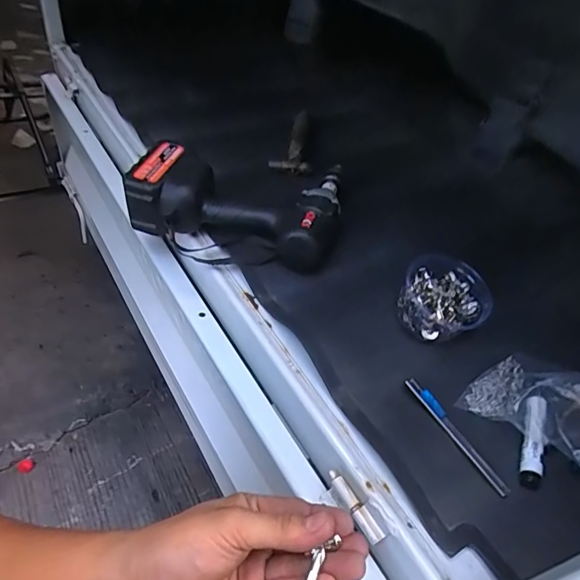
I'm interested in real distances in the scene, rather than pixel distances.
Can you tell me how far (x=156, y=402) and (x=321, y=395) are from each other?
0.930 metres

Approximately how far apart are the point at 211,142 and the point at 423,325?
1.704ft

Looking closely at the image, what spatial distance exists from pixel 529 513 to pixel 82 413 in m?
1.110

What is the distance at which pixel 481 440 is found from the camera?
42.0 centimetres

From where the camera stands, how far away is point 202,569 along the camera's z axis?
0.248 meters

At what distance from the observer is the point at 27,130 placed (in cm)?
212.7

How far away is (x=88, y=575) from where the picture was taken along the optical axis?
0.259 meters

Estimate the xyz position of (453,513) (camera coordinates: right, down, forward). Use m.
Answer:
(0.136, 0.187, 0.372)

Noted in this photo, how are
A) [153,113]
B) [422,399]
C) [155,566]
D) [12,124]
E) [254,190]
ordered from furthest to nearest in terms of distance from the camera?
1. [12,124]
2. [153,113]
3. [254,190]
4. [422,399]
5. [155,566]

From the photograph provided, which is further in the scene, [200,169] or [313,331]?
[200,169]

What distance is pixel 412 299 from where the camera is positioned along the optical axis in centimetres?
48.6

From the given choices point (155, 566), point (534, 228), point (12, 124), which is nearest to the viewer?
point (155, 566)

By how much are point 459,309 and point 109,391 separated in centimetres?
102.6

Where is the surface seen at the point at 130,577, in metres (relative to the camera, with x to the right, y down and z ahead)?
(-0.092, 0.167, 0.251)

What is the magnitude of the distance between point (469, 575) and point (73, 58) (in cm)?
108.3

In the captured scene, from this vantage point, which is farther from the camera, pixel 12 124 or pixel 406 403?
pixel 12 124

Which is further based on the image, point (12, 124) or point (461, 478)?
point (12, 124)

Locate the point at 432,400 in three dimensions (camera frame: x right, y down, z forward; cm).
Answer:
(13.4, 10.5, 42.8)

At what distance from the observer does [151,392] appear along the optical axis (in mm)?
1255

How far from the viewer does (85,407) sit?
1.186 m

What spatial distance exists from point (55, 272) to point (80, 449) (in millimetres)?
591

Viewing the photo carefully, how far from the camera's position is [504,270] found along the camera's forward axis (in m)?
0.645

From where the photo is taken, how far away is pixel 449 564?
1.136ft
